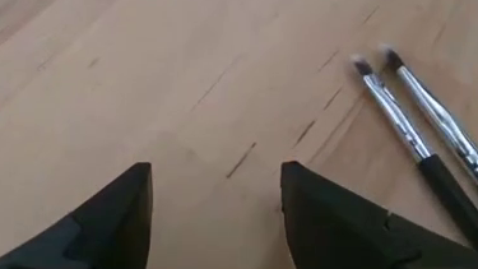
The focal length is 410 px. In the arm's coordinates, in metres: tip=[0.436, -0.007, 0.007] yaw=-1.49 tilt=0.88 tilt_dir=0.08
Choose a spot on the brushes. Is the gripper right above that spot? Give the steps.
Brushes: at (417, 142)
Spot straight below the gripper: (215, 197)
Gap right in the picture ≈ 0.060 m
Gap up in the picture ≈ 0.015 m
Picture right, in the arm's axes = (cos(yaw), sin(yaw)) = (cos(-1.49), sin(-1.49)) = (0.081, -0.997)
Picture up, in the arm's axes = (-sin(yaw), cos(yaw)) = (0.997, 0.081)
Move = gap right × picture right + gap up × picture up = 0.060 × (0.081, -0.997) + 0.015 × (0.997, 0.081) = (0.020, -0.059) m
Goal = tip + move = (0.436, -0.007) + (0.020, -0.059) = (0.456, -0.066) m
Length of the move = √(0.020² + (-0.059)²) = 0.062 m
Lined up (within 0.02 m)? 0.062 ≥ 0.02, so no
